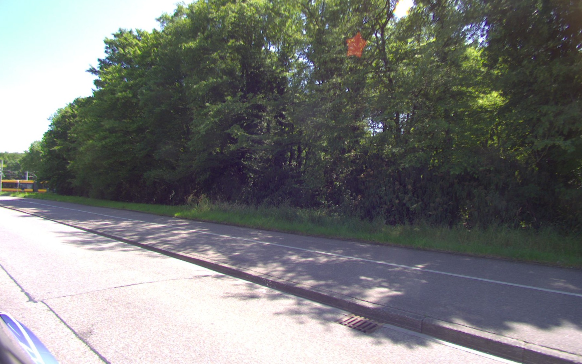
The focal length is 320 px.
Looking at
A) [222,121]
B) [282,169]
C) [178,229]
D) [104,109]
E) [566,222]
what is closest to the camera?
[566,222]

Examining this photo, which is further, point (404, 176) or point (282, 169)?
point (282, 169)

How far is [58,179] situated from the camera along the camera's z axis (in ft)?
159

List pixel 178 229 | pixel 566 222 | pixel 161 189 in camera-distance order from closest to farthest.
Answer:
pixel 566 222 < pixel 178 229 < pixel 161 189

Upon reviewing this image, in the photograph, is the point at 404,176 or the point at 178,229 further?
the point at 178,229

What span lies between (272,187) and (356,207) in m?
6.41

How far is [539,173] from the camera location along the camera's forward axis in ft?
33.1

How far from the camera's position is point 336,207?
666 inches

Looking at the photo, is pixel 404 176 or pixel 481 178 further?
pixel 404 176

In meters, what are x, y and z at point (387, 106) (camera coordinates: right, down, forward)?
(3.21, -2.44, 10.76)

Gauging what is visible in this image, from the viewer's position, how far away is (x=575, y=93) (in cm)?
979

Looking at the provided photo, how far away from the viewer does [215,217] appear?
47.9 ft

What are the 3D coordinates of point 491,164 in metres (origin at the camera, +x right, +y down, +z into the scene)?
(6.39, -0.53, 10.44)

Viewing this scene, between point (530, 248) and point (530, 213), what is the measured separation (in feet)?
11.3

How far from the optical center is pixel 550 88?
322 inches

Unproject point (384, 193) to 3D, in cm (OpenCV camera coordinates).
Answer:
(328, 39, 1144)

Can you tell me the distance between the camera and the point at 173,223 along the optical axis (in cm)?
1474

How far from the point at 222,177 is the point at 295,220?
14.0m

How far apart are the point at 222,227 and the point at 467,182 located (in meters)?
9.41

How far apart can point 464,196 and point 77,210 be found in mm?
24264

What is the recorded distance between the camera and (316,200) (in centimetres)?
1774

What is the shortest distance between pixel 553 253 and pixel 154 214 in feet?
55.1

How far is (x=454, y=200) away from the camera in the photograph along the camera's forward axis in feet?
37.1
